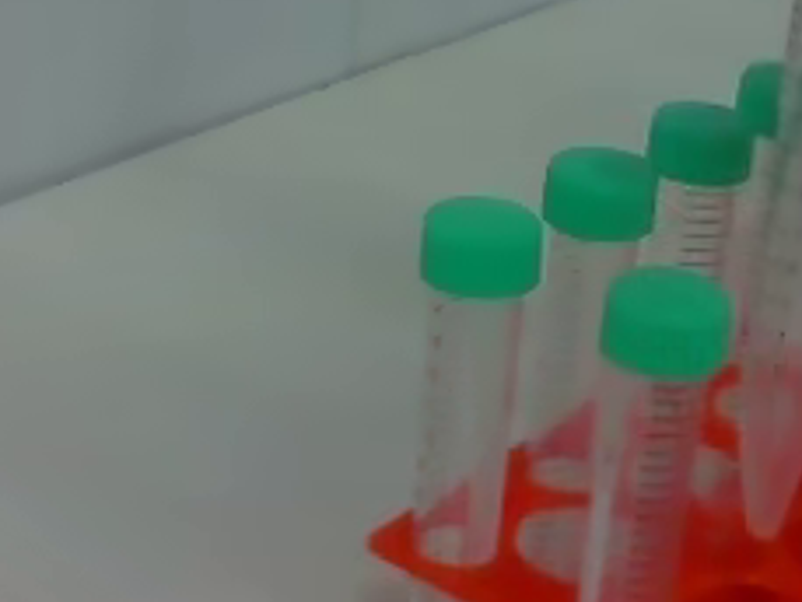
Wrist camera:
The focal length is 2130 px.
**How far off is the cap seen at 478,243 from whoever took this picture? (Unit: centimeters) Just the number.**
35.2

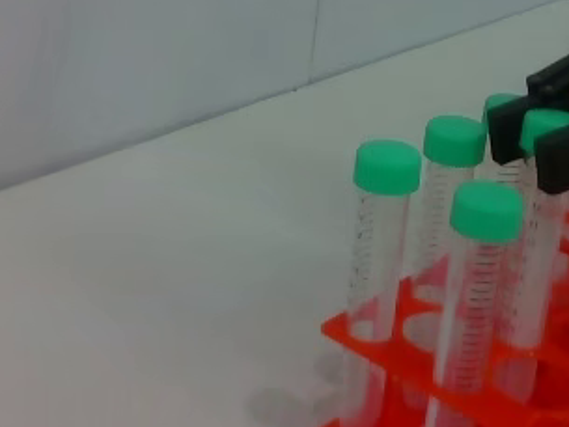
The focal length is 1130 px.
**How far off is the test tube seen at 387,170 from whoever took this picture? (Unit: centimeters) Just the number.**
33.6

